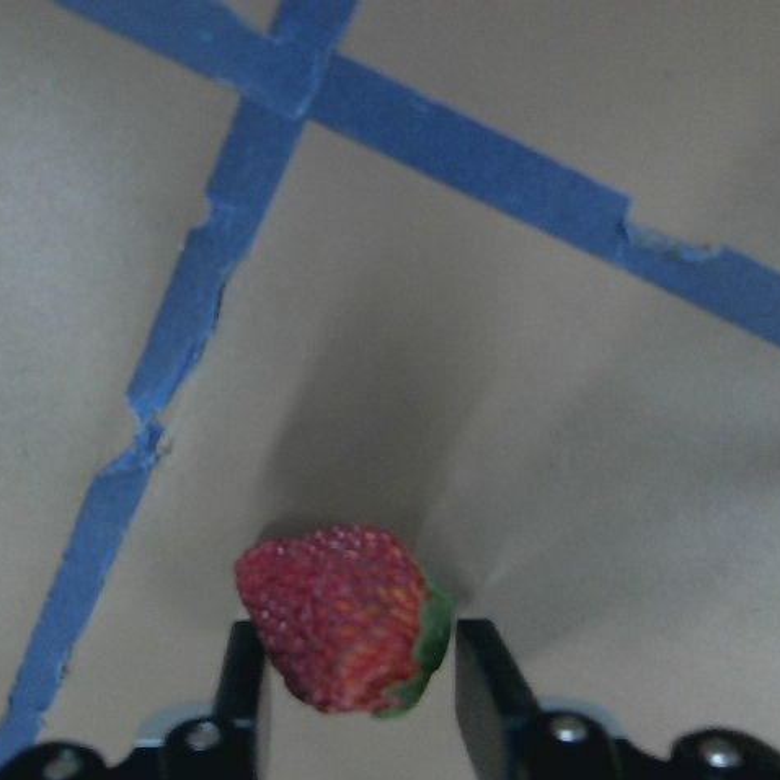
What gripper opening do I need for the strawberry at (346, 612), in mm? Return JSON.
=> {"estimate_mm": 30}
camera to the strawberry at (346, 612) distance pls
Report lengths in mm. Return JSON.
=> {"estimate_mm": 120}
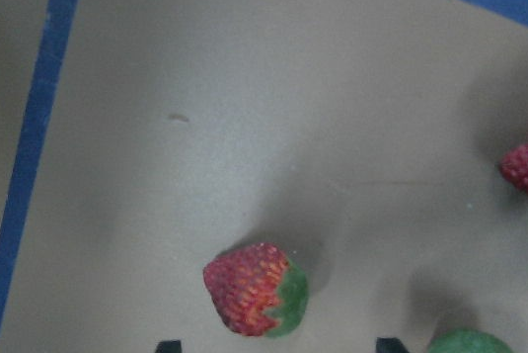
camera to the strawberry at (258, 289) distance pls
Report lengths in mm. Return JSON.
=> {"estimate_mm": 148}
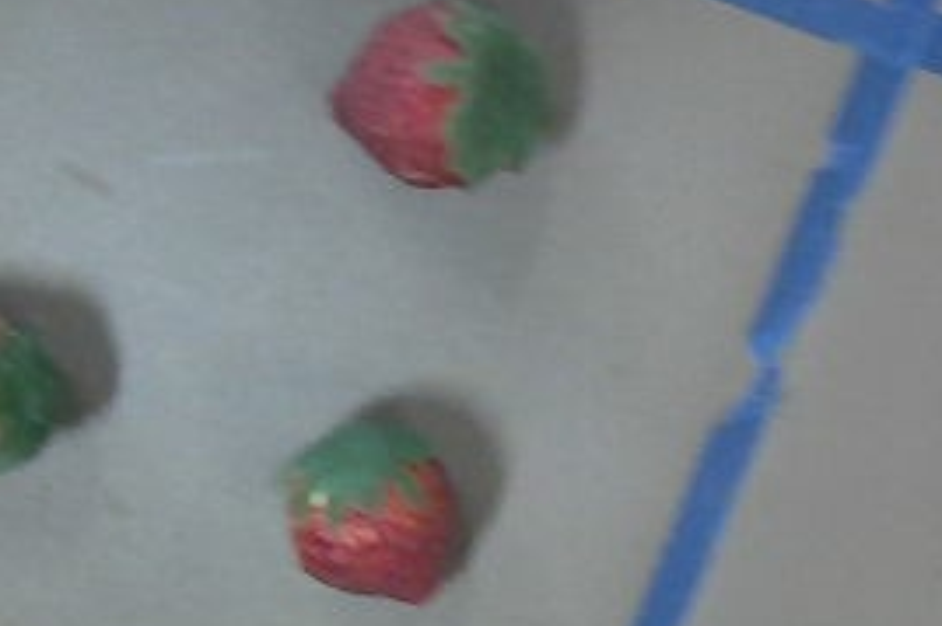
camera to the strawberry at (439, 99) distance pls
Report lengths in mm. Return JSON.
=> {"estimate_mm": 257}
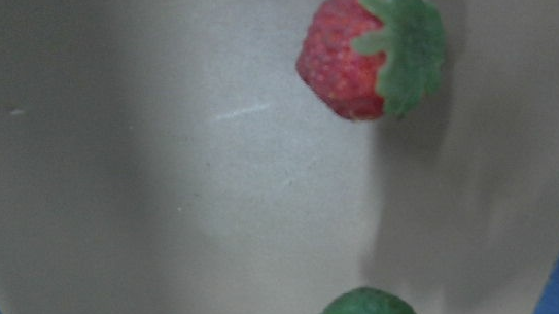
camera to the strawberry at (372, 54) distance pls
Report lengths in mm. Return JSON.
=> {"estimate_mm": 97}
